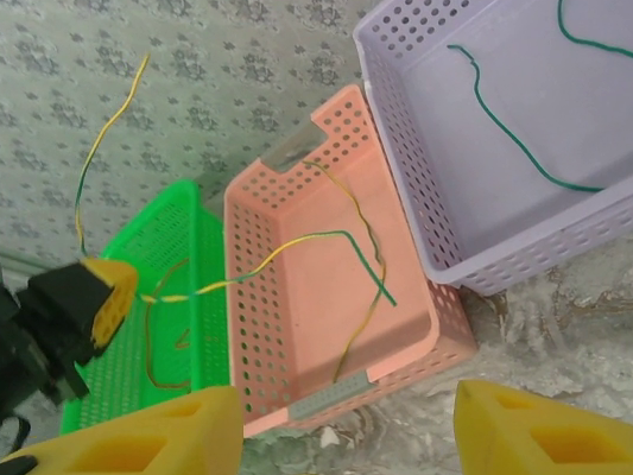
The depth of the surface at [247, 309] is 0.482 metres.
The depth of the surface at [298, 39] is 0.574 metres.
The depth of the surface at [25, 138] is 0.661 metres.
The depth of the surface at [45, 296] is 0.325 metres.
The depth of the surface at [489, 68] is 0.458 metres.
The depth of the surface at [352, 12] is 0.550 metres.
